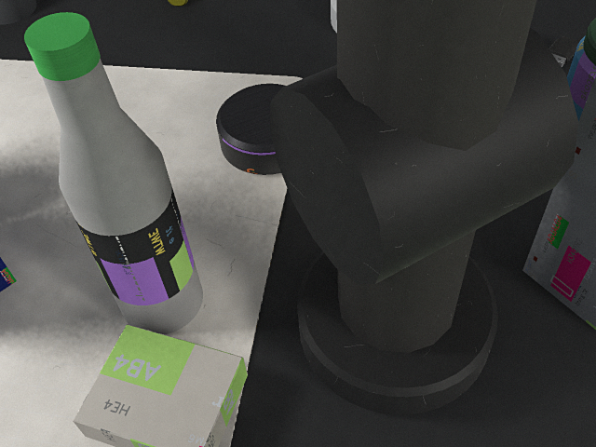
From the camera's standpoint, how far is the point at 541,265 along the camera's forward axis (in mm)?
464

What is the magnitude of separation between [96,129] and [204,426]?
0.18m

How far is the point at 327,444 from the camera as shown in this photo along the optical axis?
41.2 centimetres

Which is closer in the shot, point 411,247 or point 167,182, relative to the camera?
point 411,247

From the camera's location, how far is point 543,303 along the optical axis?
0.47 meters

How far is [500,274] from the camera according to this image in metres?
0.48

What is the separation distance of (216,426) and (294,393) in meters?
0.06

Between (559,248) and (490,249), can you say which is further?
(490,249)

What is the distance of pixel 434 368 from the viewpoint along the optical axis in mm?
403

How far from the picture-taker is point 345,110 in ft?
0.88

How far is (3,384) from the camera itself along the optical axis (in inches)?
17.59

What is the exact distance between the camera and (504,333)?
454 millimetres

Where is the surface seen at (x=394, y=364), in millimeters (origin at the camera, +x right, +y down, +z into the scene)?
(60, 87, 406)

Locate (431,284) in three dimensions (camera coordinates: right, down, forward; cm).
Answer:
(7.2, 3.3, 35.5)

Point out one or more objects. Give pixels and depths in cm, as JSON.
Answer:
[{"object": "bottle", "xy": [115, 182], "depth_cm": 35.0}, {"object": "box", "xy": [162, 393], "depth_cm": 40.8}, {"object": "plug", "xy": [563, 49], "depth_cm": 62.7}]

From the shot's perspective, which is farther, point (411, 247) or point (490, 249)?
point (490, 249)

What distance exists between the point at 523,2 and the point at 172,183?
376 mm

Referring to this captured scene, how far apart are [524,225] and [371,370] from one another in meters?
0.19
